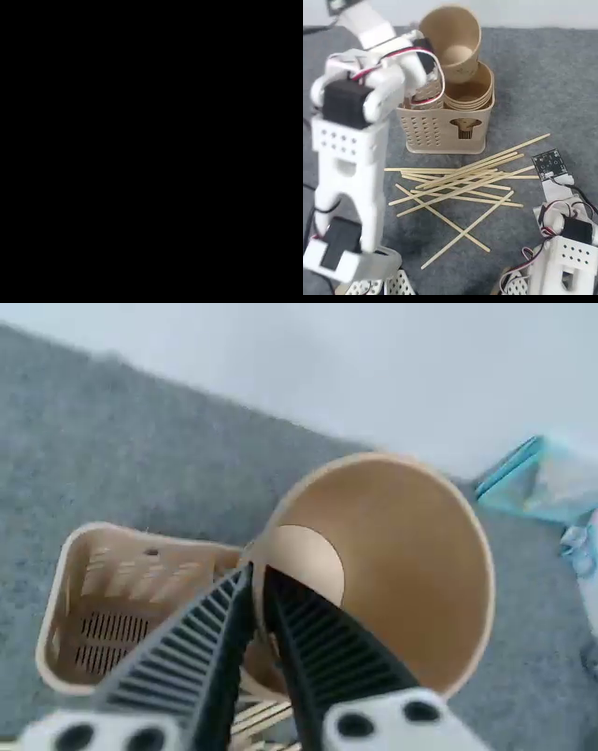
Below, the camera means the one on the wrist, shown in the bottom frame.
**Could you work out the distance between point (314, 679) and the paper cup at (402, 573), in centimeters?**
I get 10.1cm.

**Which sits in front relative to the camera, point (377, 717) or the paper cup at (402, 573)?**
Point (377, 717) is closer to the camera.

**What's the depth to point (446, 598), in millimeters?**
Close to 162mm.

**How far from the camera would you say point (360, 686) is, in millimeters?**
Somewhere near 85mm.

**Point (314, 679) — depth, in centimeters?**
The depth is 8.8cm.

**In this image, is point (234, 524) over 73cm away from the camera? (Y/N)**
N

